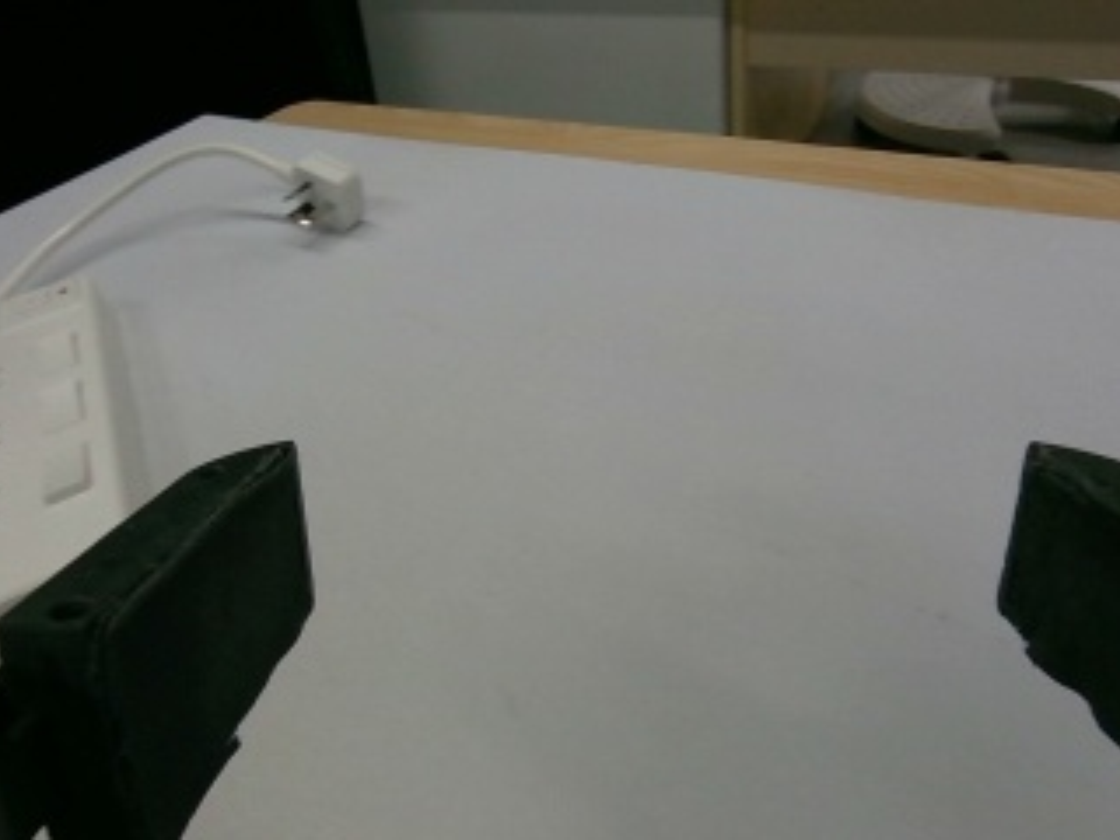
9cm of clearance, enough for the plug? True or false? true
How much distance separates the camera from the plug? The camera is 40.0cm from the plug.
